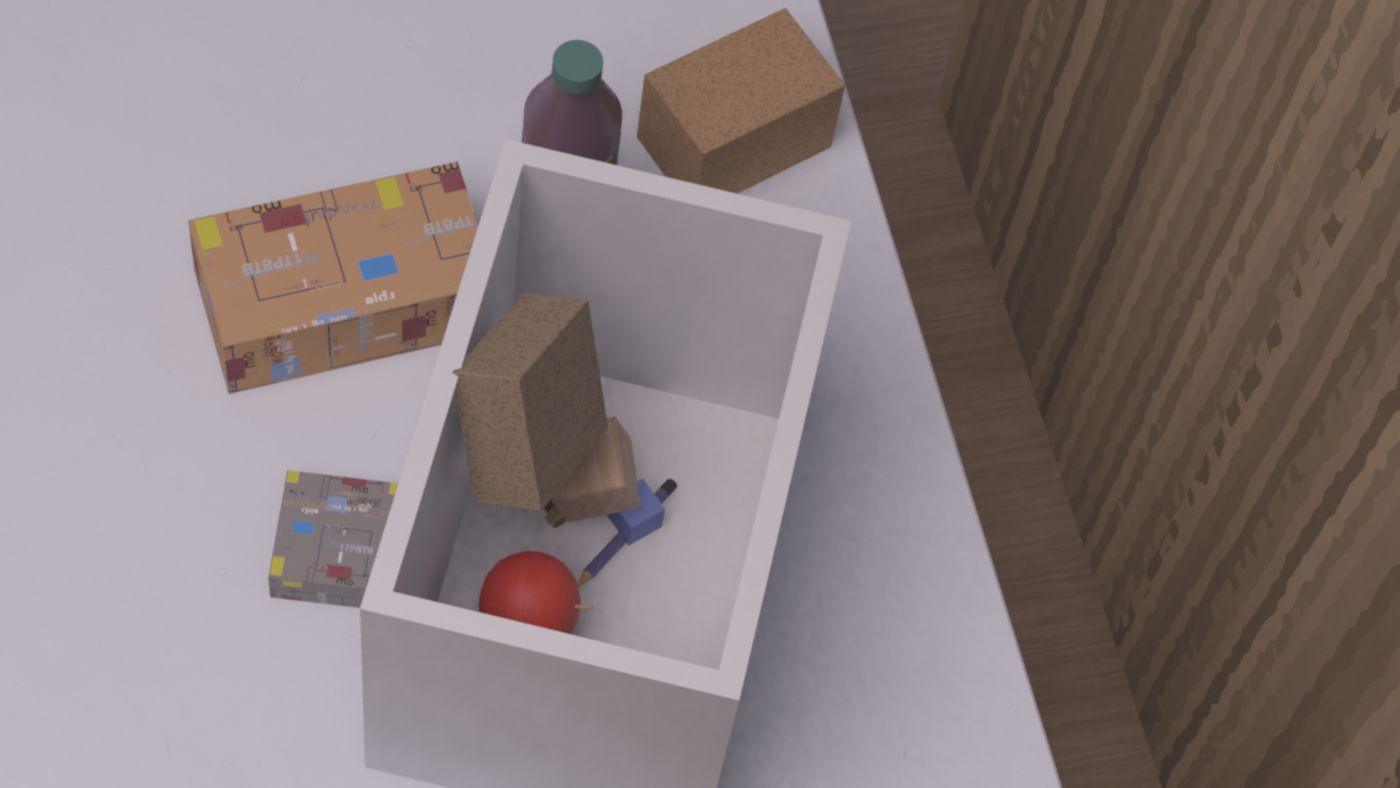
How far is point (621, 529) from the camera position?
177.3cm

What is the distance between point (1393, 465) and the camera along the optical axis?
204.2cm

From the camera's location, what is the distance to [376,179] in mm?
1819

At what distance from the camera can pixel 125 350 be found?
1.814 m

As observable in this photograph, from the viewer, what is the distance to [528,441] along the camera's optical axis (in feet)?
5.179

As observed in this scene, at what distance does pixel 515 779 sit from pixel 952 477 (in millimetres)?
350

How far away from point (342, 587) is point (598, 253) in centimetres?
24.7

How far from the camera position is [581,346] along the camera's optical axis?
1.627m

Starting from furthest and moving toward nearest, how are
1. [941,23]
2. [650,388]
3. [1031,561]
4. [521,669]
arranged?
[941,23], [1031,561], [650,388], [521,669]

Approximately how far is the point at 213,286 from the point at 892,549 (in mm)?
442

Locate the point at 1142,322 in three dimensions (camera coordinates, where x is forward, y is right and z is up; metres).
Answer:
(2.499, 0.377, 0.061)

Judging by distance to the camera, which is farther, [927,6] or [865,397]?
[927,6]

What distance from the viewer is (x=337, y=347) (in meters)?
1.796

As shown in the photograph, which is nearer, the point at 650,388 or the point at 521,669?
the point at 521,669

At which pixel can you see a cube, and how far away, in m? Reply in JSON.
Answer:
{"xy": [640, 517], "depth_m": 1.759}

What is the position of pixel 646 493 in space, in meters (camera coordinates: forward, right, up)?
(1.767, -0.032, -0.060)

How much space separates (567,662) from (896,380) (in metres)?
0.423

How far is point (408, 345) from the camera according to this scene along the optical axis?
1822 mm
